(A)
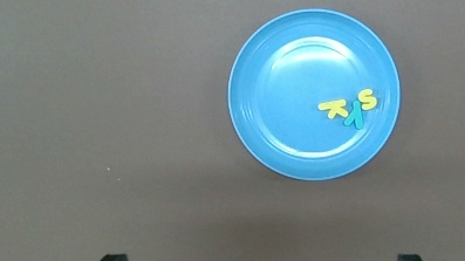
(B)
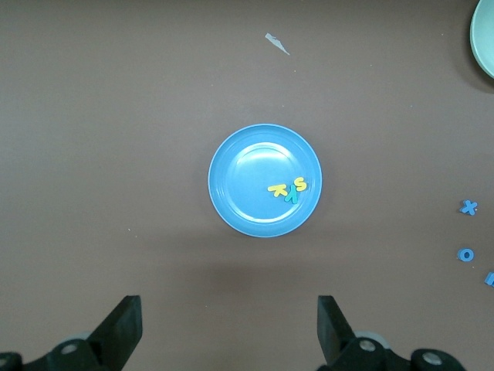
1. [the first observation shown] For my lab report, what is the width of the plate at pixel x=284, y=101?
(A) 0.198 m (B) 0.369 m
(A) 0.198 m
